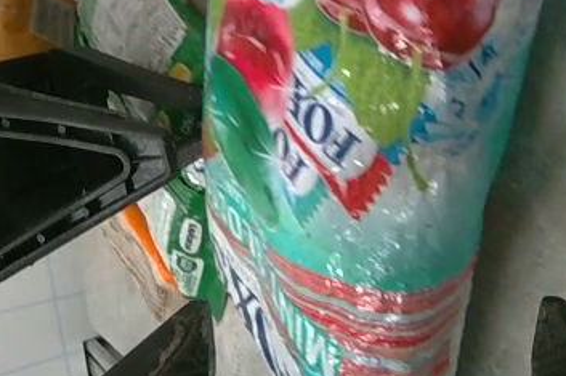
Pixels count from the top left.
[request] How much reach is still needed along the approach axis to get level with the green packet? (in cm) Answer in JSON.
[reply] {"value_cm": 17.1}
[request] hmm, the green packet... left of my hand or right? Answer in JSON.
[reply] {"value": "left"}
